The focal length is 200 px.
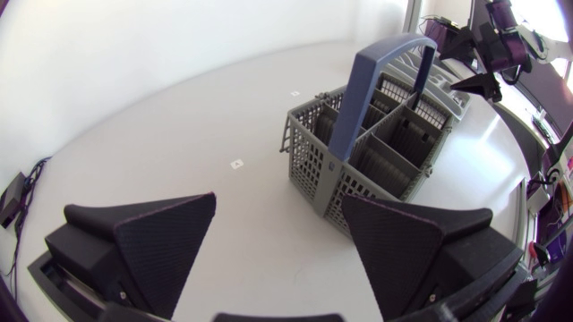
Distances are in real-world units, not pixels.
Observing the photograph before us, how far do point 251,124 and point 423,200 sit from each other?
1.103ft

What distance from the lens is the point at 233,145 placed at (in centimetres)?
34.7

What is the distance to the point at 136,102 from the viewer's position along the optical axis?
18.68 inches

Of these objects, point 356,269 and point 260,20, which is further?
point 260,20

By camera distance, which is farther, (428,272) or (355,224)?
(355,224)

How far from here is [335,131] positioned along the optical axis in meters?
0.16

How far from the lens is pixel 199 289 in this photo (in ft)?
0.59

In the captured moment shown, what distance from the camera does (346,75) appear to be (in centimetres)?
53.9

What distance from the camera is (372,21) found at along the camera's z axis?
2.887 feet

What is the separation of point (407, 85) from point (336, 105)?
146mm

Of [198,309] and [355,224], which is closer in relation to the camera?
[355,224]

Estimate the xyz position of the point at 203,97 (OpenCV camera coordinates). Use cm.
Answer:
(-18.1, -11.7, 46.2)

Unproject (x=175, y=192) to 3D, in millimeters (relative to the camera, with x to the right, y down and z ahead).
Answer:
(-157, 72, 277)

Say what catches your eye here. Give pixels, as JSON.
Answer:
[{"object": "basket", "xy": [359, 165]}]

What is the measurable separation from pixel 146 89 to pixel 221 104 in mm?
267

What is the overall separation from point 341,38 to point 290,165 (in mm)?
827

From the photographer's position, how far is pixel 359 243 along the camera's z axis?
0.08m

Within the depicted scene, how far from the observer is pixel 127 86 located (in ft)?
1.43
